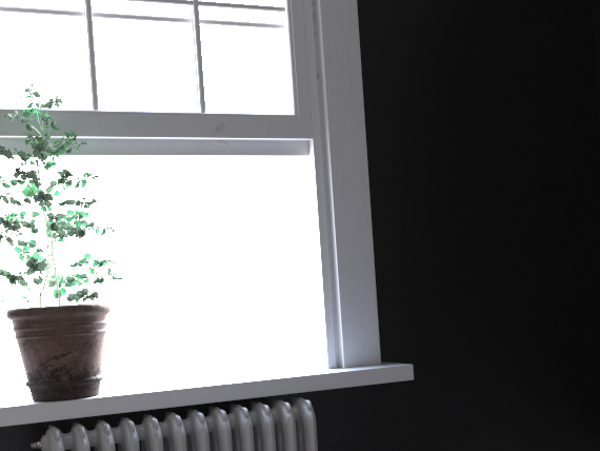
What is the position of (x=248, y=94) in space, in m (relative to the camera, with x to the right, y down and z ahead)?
(-0.21, -0.54, 3.99)

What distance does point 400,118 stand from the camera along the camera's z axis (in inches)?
171

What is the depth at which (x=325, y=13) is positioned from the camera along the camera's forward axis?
4.09m

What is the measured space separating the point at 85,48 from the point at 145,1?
317 millimetres

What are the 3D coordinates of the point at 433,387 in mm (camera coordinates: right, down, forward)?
(619, 750, 4270)

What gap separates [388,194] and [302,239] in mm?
476

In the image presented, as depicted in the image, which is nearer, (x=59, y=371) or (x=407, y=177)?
(x=59, y=371)

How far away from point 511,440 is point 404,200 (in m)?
1.28

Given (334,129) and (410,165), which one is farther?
(410,165)

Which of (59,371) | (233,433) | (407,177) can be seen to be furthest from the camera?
(407,177)

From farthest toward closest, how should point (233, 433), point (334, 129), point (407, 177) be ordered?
point (407, 177), point (334, 129), point (233, 433)

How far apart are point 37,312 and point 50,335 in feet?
0.31

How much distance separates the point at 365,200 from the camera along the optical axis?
13.4ft

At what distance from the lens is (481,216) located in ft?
14.6

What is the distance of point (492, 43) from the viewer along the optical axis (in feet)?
14.9

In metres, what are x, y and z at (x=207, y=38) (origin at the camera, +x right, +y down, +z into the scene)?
(-0.37, -0.76, 3.95)

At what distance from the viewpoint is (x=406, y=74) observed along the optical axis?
4370mm

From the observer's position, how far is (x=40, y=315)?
337 centimetres

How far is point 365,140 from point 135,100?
990mm

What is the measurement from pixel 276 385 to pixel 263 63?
135 cm

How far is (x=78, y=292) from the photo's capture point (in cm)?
341

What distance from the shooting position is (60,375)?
3.40 metres

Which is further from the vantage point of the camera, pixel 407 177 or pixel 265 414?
pixel 407 177
